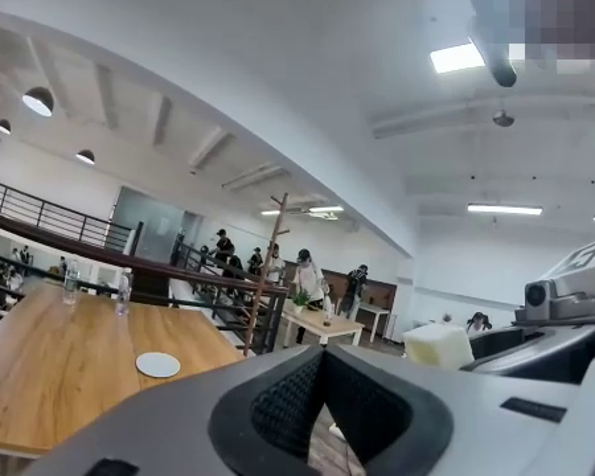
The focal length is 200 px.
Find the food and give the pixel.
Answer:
(439, 344)

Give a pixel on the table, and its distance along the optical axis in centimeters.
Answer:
(335, 328), 166.0 centimeters

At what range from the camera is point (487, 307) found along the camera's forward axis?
260.2 cm

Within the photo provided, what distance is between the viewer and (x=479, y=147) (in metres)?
1.898

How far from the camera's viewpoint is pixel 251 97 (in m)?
1.390

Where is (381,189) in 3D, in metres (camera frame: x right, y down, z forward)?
(1.214, -0.722, 2.712)

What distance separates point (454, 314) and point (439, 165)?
2792mm

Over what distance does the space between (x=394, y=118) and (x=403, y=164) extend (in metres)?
0.932

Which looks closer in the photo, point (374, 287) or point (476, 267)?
point (476, 267)

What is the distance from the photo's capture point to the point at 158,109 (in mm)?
3354

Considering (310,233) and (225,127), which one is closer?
(225,127)

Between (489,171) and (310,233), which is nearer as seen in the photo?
(489,171)

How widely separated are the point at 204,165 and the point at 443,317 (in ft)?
23.418

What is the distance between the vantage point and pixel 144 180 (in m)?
4.944

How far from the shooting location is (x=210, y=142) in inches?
160.65

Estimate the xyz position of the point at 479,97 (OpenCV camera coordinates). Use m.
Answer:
(1.859, -1.551, 1.345)

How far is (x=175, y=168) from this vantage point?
5.379 meters

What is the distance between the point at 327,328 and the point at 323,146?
1.760 m

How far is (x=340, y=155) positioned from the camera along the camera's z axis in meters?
2.095
